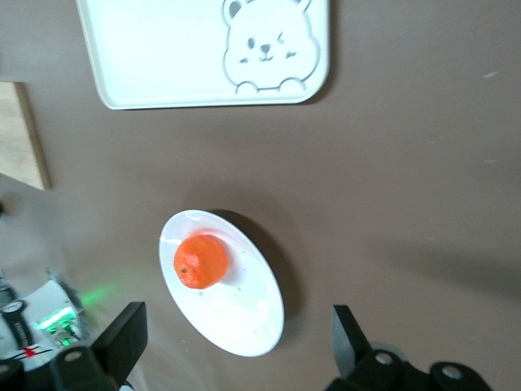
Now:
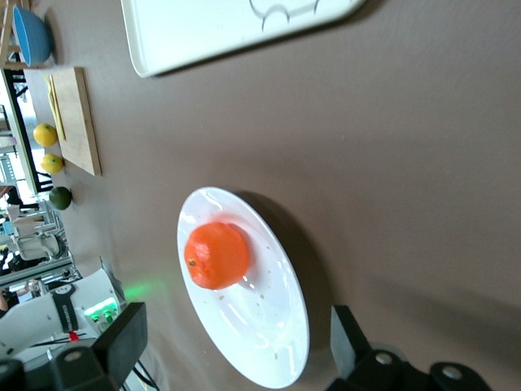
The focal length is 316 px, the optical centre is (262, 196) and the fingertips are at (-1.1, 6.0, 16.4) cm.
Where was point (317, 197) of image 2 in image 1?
[282, 215]
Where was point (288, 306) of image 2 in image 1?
[265, 294]
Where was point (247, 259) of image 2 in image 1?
[225, 262]
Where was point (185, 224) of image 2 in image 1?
[167, 237]
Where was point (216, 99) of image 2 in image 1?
[191, 137]
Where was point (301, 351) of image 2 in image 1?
[278, 324]
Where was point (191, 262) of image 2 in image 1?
[183, 270]
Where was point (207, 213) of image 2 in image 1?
[189, 228]
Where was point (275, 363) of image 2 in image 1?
[255, 337]
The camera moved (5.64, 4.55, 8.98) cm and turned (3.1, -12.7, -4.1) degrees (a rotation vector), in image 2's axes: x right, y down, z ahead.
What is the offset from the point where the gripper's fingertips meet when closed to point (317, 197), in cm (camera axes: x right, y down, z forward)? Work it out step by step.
In image 1: (282, 215)
Lens distortion: small
Without the rotation = (282, 215) rotated by (-3.1, 12.7, 4.1) degrees = (353, 237)
Shift in y = 237 - 197 = 40 px
Pixels from centre = 237 - 196 = 41 px
Depth = (focal length * move down - pixels from centre * move ahead) / shift = (316 * 4.55 - 41 * 8.98) / 40 = (1437.8 - 368.18) / 40 = 1069.62 / 40 = 26.7 cm
Right of the camera = (x - centre x) * depth / focal length = (317 - 262) * 26.7 / 316 = 4.6 cm
Down from the camera = (y - centre y) * depth / focal length = (197 - 196) * 26.7 / 316 = 0.1 cm
Offset = (right, down, depth) - fingertips = (4.6, 0.1, 26.7) - (-1.1, 6.0, 16.4) = (5.7, -5.9, 10.3) cm
Is that point where the fingertips would close? no
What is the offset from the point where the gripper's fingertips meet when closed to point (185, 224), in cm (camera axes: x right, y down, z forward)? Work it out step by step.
In image 1: (167, 237)
Lens distortion: small
Without the rotation = (167, 237) rotated by (-3.1, 12.7, 4.1) degrees = (236, 248)
Shift in x = 236 - 185 = 51 px
Pixels from centre = 236 - 262 = -26 px
Depth = (focal length * move right - pixels from centre * move ahead) / shift = (316 * 5.64 - (-26) * 8.98) / 51 = (1782.24 - (-233.48)) / 51 = 2015.72 / 51 = 39.5 cm
Right of the camera = (x - centre x) * depth / focal length = (185 - 262) * 39.5 / 316 = -9.6 cm
Down from the camera = (y - centre y) * depth / focal length = (224 - 196) * 39.5 / 316 = 3.5 cm
Offset = (right, down, depth) - fingertips = (-9.6, 3.5, 39.5) - (-1.1, 6.0, 16.4) = (-8.5, -2.5, 23.1) cm
Is that point where the fingertips would close? no
